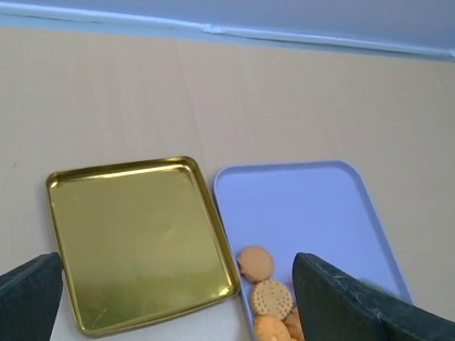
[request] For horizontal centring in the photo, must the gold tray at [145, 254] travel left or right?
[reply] right
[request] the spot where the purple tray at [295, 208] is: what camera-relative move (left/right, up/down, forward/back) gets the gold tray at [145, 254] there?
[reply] right 17.6 cm, up 5.0 cm and forward 8.4 cm
